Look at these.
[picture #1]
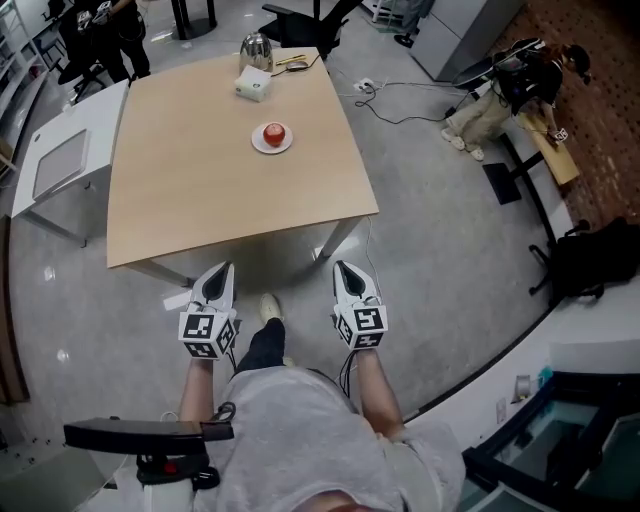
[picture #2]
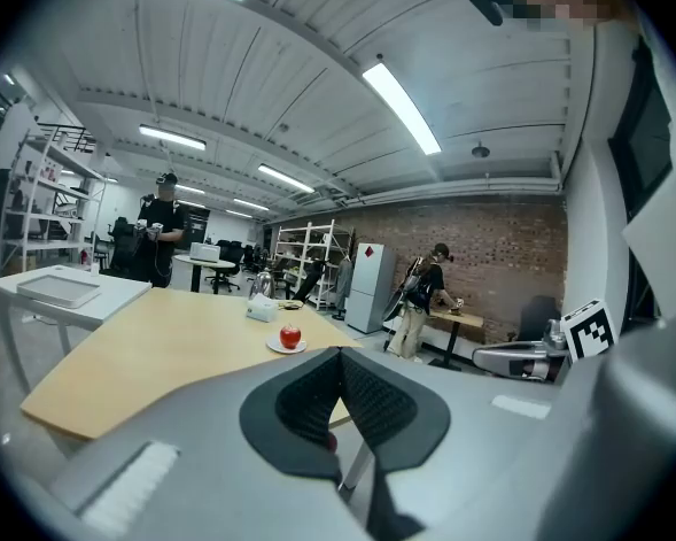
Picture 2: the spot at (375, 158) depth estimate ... 2.5 meters
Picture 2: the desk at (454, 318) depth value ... 1.7 meters
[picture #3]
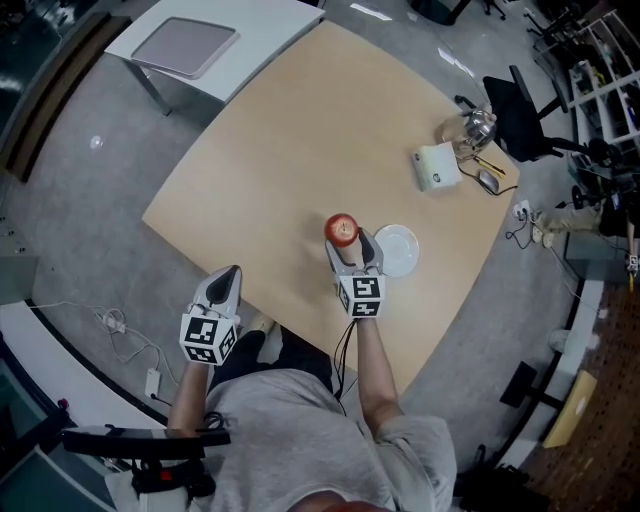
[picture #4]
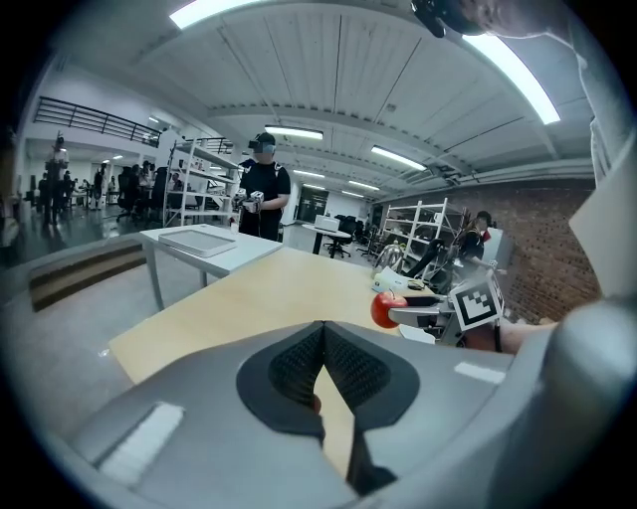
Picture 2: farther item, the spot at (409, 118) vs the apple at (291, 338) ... the spot at (409, 118)
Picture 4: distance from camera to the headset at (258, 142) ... 1.0 meters
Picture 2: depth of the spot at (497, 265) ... 1.9 meters
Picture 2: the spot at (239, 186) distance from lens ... 4.3 meters
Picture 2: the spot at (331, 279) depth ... 4.0 meters
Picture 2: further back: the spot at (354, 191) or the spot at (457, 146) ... the spot at (354, 191)
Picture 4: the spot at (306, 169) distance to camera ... 4.9 meters
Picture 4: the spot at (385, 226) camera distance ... 4.7 meters
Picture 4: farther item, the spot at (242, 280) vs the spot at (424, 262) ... the spot at (424, 262)
